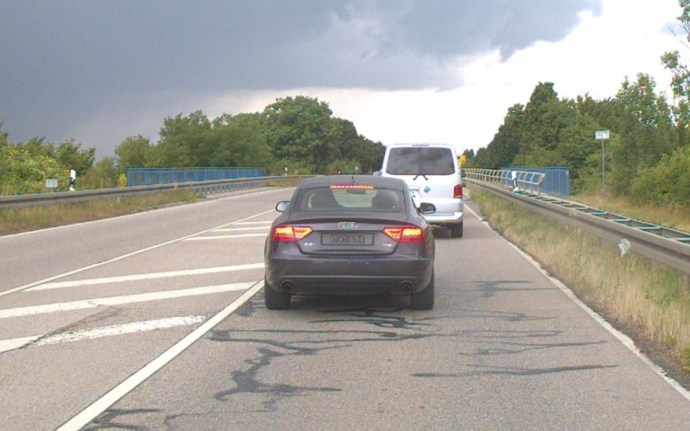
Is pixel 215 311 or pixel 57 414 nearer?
pixel 57 414

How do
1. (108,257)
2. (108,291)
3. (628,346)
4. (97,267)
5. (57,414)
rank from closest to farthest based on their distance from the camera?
(57,414) < (628,346) < (108,291) < (97,267) < (108,257)

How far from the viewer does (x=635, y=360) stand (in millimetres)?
8608

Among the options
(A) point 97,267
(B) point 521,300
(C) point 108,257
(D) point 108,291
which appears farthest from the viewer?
(C) point 108,257

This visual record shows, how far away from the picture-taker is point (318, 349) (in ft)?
30.2

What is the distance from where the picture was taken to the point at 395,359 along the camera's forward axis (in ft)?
28.4

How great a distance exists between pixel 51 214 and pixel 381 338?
2019 centimetres

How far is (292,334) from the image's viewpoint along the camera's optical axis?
10.2m

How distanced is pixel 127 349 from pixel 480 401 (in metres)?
3.41

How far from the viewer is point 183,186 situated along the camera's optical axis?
45.5 meters

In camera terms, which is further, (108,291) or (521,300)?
(108,291)

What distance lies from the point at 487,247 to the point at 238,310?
30.6 feet

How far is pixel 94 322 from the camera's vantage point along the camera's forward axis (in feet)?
36.0

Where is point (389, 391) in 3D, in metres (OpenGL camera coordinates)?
(0.31, -1.15, -7.50)

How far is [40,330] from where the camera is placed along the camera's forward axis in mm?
10410

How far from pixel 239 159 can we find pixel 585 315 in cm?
6491

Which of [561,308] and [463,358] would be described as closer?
[463,358]

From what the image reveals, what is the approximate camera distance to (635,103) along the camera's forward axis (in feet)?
132

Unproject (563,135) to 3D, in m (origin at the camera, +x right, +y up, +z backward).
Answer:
(15.79, 5.49, -77.25)

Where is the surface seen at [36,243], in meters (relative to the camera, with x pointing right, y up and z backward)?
(-5.98, -0.51, -21.84)

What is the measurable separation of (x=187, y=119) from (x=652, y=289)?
225 ft

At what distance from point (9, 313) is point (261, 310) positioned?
2571 mm

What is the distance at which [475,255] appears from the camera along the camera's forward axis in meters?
18.4
